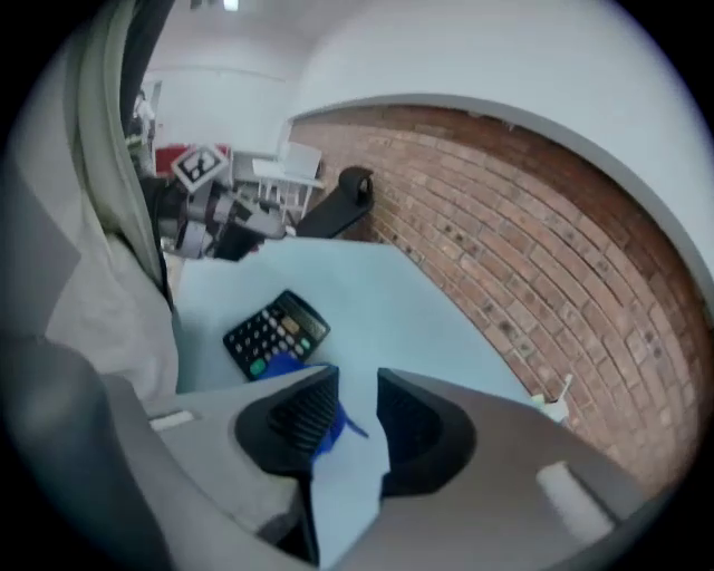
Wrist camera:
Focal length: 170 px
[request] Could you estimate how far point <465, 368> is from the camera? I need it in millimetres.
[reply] 388 millimetres
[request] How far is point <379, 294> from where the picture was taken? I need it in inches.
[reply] 19.5 inches
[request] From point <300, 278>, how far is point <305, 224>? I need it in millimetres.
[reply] 805 millimetres
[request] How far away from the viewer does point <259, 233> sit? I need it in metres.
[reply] 0.220 metres
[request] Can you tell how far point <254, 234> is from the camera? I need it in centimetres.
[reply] 22.4 centimetres
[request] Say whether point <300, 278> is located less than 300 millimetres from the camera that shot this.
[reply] No
